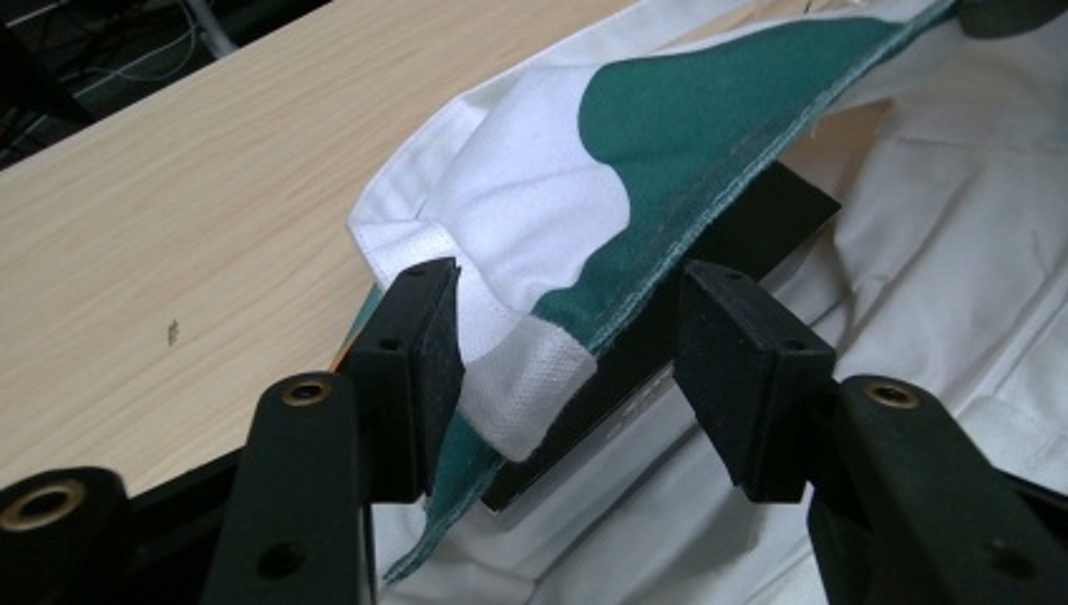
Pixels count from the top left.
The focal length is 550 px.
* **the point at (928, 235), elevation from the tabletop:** 3.7 centimetres
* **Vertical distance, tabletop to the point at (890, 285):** 3.3 centimetres
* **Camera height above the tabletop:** 23.6 centimetres
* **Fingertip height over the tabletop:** 13.9 centimetres
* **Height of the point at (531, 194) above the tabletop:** 10.4 centimetres
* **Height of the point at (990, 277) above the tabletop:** 3.6 centimetres
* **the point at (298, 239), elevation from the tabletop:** 0.0 centimetres
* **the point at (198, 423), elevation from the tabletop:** 0.0 centimetres
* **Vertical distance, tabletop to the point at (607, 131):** 10.6 centimetres
